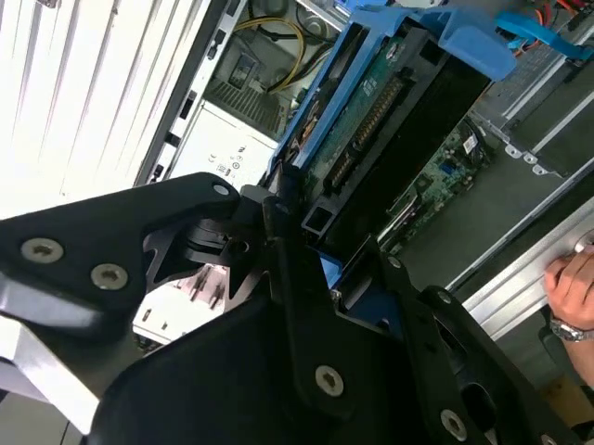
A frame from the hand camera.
What's the distance from my viewpoint to the spot at pixel [49, 383]?
~7cm

how far away is the spot at pixel [47, 83] from the spot at pixel [456, 417]
~57cm

The spot at pixel [104, 359] or the spot at pixel [420, 128], farther from camera?
the spot at pixel [420, 128]

What's the depth of the spot at pixel [240, 230] in this frame?
~11cm

Which one is closer to the lens, the spot at pixel [456, 417] or the spot at pixel [47, 83], in this image?
the spot at pixel [456, 417]

